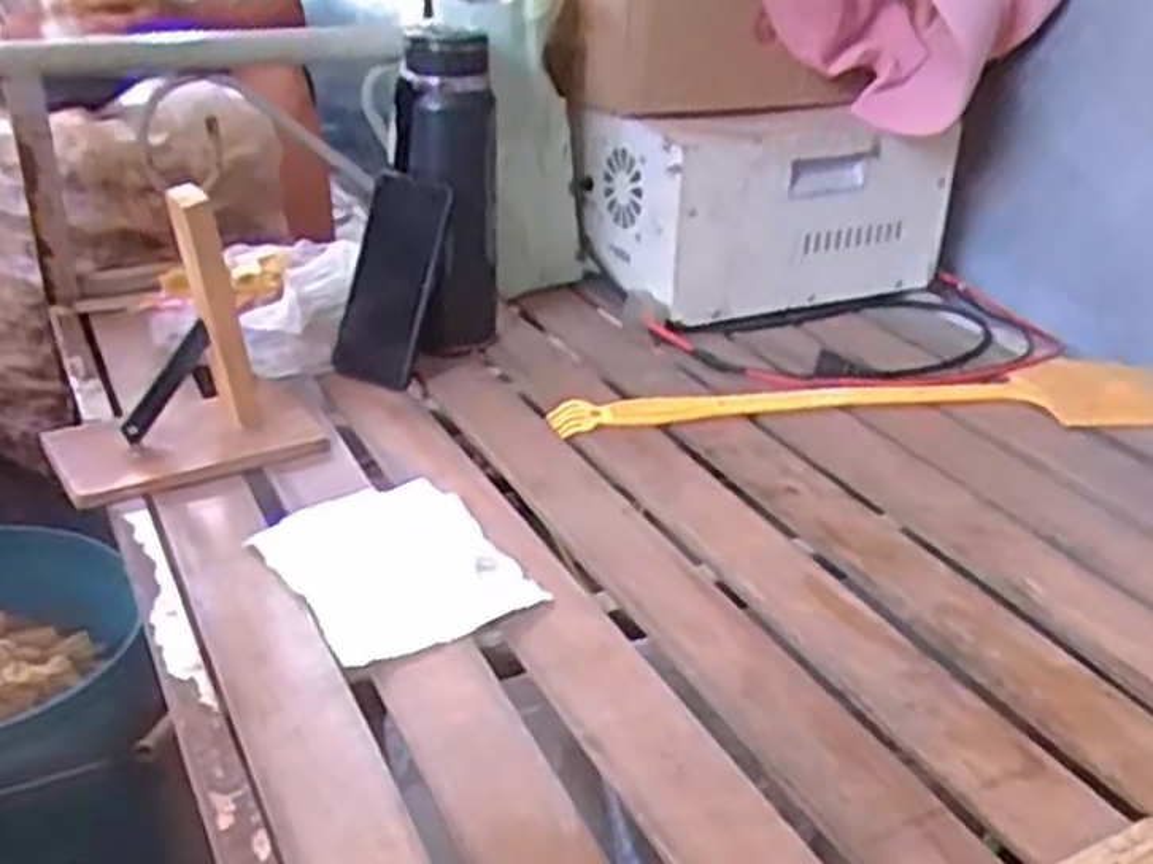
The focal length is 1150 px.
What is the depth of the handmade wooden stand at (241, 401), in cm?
77.9
